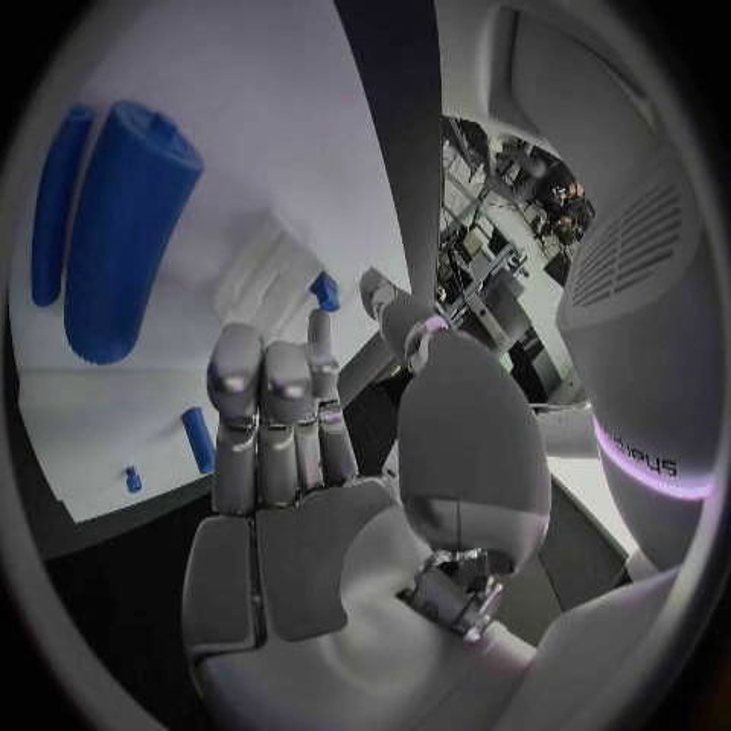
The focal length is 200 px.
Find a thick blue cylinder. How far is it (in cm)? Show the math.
Pixel: (194, 422)
Edges: (189, 408), (210, 471)
Size in the image = √((210 − 189)² + (471 − 408)²) = 66 px
Real size ≈ 4.0 cm
Distance from the camera = focal length × real size ÷ size in the image = 200 × 4.0 ÷ 66 = 12.1 cm
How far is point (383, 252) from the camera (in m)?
0.189
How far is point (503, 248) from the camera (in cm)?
111.8
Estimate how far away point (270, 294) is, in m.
0.118
